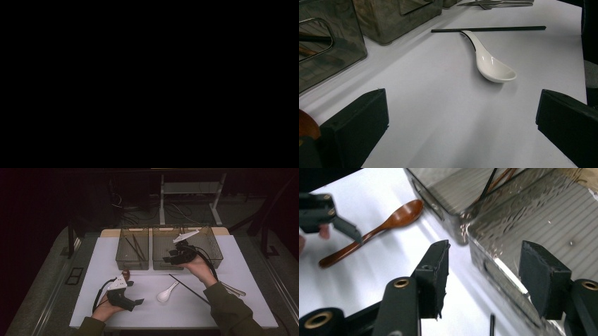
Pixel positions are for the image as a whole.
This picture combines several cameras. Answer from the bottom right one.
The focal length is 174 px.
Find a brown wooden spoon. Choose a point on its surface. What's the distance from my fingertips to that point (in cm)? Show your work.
Where the fingertips would meet: pixel (481, 250), depth ≈ 11.2 cm
Brown wooden spoon: pixel (373, 230), depth ≈ 28.1 cm
Ahead = object depth - fingertip depth = 28.1 - 11.2 = 16.9 cm
Right of the fingertips ≈ -16.1 cm
Down from the fingertips ≈ -2.3 cm
Total distance = √(ahead² + right² + down²) = √(16.9² + (-16.1)² + (-2.3)²) = 23.5 cm
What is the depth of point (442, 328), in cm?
20.8
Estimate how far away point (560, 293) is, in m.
0.072
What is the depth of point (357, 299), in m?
0.237
